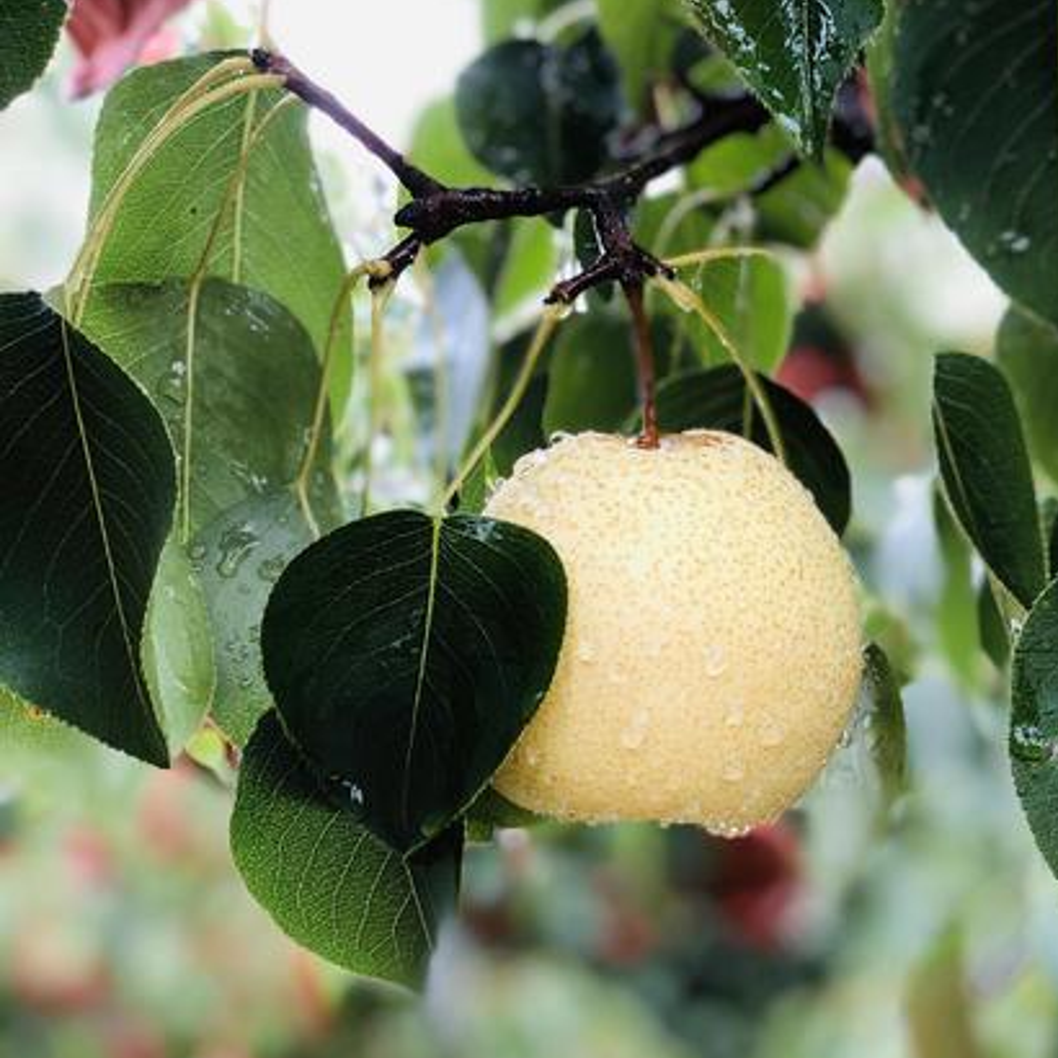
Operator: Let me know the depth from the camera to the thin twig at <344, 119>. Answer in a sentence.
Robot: The thin twig at <344, 119> sits 0.613 m from the camera.
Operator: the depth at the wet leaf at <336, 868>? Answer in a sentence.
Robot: The wet leaf at <336, 868> sits 0.639 m from the camera.
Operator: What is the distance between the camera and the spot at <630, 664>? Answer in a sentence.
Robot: As far as I can tell, the spot at <630, 664> is 0.627 m from the camera.
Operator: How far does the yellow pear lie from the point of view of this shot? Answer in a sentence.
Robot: Along the camera's viewing axis, the yellow pear is 0.627 m out.
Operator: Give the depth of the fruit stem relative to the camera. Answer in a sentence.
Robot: From the viewpoint of this photo, the fruit stem is 0.632 m away.
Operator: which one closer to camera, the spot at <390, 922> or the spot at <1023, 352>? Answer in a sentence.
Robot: In the depth comparison of the spot at <390, 922> and the spot at <1023, 352>, the closer one is the spot at <390, 922>.
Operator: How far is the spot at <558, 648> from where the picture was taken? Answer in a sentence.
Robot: The distance between the lens and the spot at <558, 648> is 0.604 m.
